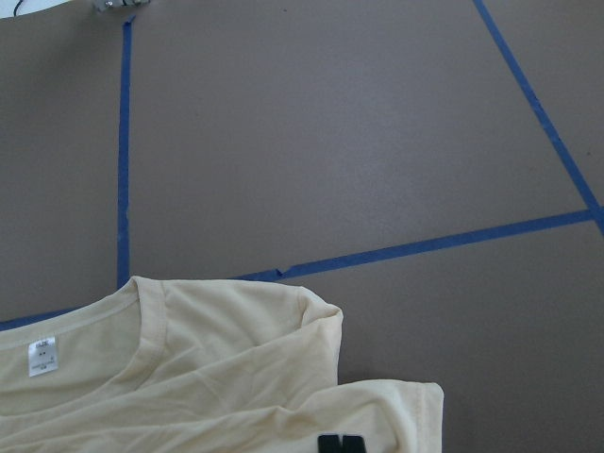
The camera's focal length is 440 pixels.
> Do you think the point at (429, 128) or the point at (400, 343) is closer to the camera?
The point at (400, 343) is nearer.
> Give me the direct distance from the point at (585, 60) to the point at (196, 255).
Straight line: 0.427 m.
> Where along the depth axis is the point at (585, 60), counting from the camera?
Close to 0.439 m.
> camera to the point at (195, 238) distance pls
Somewhere near 0.374 m.
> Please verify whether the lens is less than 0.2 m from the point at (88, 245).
no
